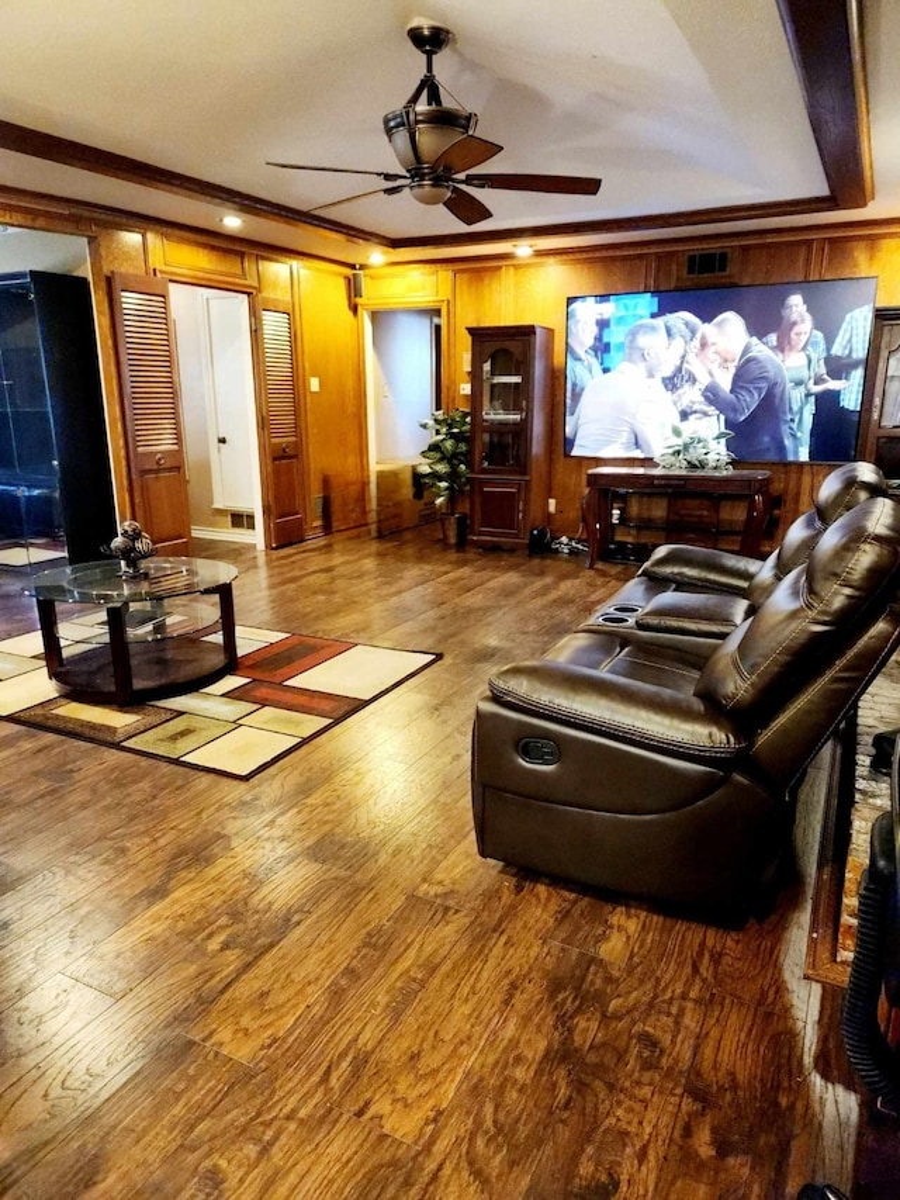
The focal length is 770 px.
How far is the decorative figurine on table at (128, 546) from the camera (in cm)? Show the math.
Endpoints: (118, 532), (147, 575)
True size ≈ 24.5 cm
Apparent size = √((147 − 118)² + (575 − 532)²) = 52 px
Distance from the camera = focal length × true size ÷ apparent size = 770 × 24.5 ÷ 52 = 362.8 cm
